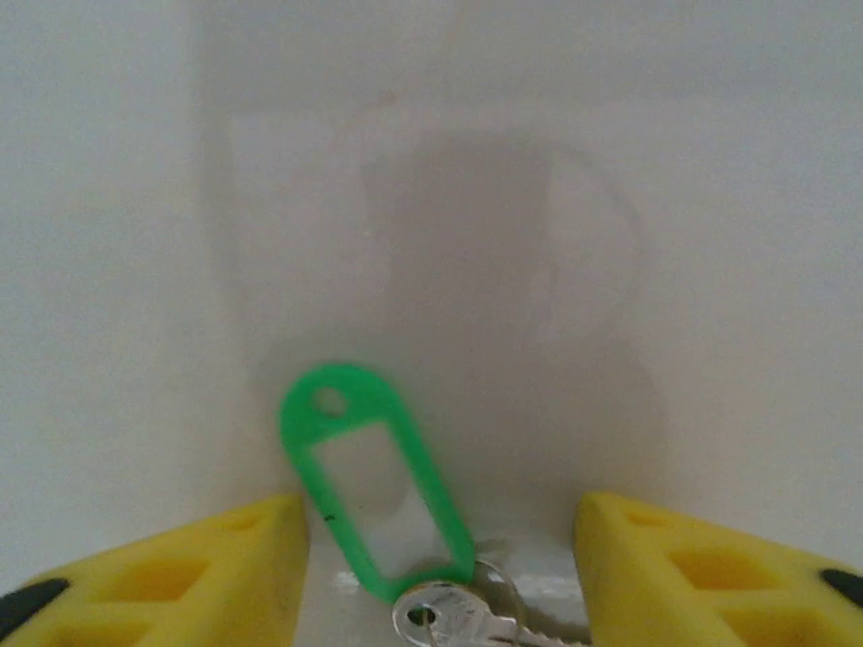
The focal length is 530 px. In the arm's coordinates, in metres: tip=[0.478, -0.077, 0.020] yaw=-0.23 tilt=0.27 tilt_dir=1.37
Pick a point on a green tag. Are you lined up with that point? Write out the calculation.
Green tag: pixel (313, 429)
Going straight down, the gripper lands at: (441, 520)
Error right in the picture ≈ -0.020 m
Error up in the picture ≈ 0.018 m
Picture right, in the arm's axes = (cos(yaw), sin(yaw)) = (cos(-0.23), sin(-0.23)) = (0.974, -0.228)
Picture up, in the arm's axes = (-sin(yaw), cos(yaw)) = (0.228, 0.974)
Move = error right * picture right + error up * picture up = -0.020 * (0.974, -0.228) + 0.018 * (0.228, 0.974) = (-0.015, 0.022) m
Goal = tip + move = (0.478, -0.077) + (-0.015, 0.022) = (0.463, -0.055) m
Distance to move = sqrt((-0.015)^2 + 0.022^2) = 0.027 m
Lined up (within 0.02 m)? 0.027 >= 0.02, so no
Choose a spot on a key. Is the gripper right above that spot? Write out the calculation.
Key: pixel (452, 623)
Going straight down, the gripper lands at: (441, 520)
Error right in the picture ≈ 0.002 m
Error up in the picture ≈ -0.018 m
Picture right, in the arm's axes = (cos(yaw), sin(yaw)) = (cos(-0.23), sin(-0.23)) = (0.974, -0.228)
Picture up, in the arm's axes = (-sin(yaw), cos(yaw)) = (0.228, 0.974)
Move = error right * picture right + error up * picture up = 0.002 * (0.974, -0.228) + (-0.018) * (0.228, 0.974) = (-0.002, -0.018) m
Goal = tip + move = (0.478, -0.077) + (-0.002, -0.018) = (0.476, -0.095) m
Distance to move = sqrt((-0.002)^2 + (-0.018)^2) = 0.018 m
Lined up (within 0.02 m)? 0.018 < 0.02, so yes
